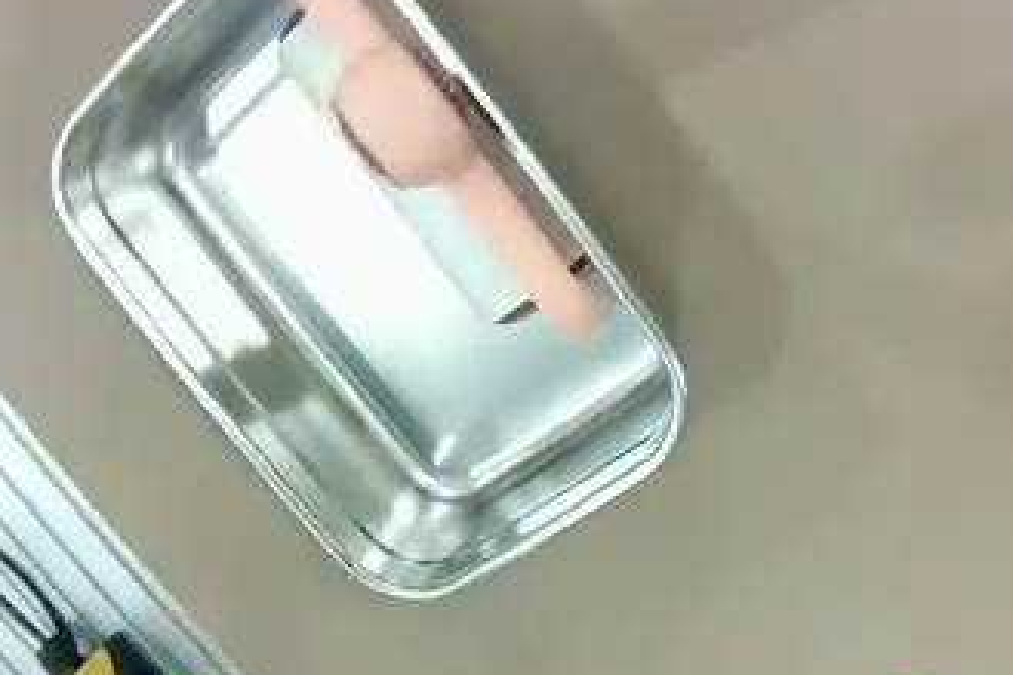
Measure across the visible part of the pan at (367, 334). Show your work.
Real span ~ 18.7 cm
Edges: (161, 15), (568, 526)
Span in the image = sqrt((568 - 161)**2 + (526 - 15)**2) = 653 px
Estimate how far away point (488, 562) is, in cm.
33.2
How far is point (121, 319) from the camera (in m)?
0.385
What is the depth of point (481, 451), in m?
0.376
